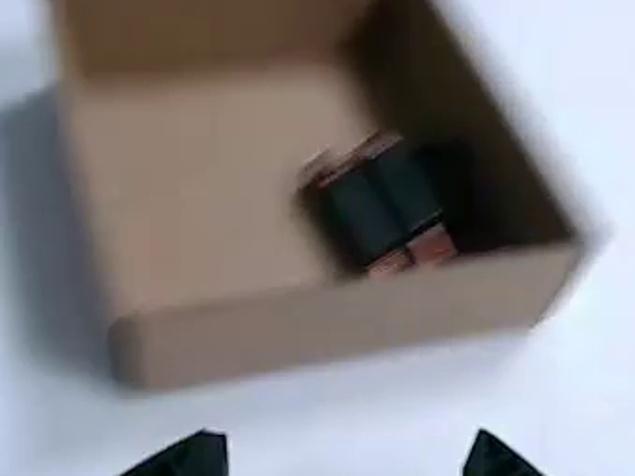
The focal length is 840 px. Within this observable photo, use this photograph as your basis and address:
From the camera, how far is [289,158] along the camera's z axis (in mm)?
339

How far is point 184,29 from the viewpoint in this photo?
35.5cm

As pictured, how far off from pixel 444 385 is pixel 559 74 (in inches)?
7.15

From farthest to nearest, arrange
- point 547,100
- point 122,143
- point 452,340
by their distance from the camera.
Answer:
point 547,100
point 122,143
point 452,340

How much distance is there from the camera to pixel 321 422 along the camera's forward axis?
270 mm

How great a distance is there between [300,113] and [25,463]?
181mm

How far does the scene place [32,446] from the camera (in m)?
0.250

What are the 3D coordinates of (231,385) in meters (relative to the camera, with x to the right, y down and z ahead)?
(-0.028, 0.048, 0.274)

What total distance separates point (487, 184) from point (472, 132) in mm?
22

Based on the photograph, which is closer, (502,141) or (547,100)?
(502,141)

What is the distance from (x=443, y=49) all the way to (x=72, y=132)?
0.155 metres

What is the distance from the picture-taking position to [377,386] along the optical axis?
11.08 inches

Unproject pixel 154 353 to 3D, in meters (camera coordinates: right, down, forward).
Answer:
(-0.050, 0.035, 0.253)

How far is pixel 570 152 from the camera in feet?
1.212

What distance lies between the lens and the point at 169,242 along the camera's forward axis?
11.98 inches

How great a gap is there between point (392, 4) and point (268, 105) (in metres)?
0.073

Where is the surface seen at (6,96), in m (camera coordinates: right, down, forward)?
(-0.125, -0.057, 0.342)

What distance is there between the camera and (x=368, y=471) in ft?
0.858

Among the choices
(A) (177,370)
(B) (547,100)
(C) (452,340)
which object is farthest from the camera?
(B) (547,100)

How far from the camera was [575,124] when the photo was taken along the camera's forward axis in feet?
1.250

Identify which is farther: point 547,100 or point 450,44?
point 547,100

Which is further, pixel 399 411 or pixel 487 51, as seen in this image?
pixel 487 51

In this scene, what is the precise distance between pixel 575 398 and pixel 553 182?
73mm
